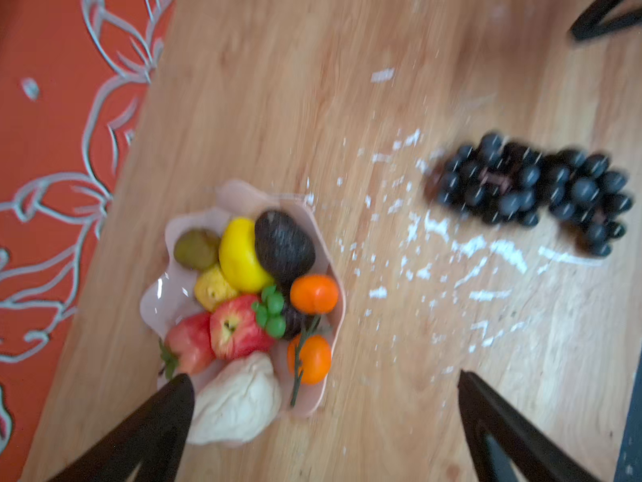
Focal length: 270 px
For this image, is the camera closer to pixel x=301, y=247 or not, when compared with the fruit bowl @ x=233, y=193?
Yes.
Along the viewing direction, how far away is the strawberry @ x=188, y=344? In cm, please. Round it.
29 cm.
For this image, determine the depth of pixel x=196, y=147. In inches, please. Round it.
17 in.
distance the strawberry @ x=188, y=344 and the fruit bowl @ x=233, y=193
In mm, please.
163 mm.
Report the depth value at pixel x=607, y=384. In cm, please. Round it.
24 cm.
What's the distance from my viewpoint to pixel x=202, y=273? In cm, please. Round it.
33 cm.
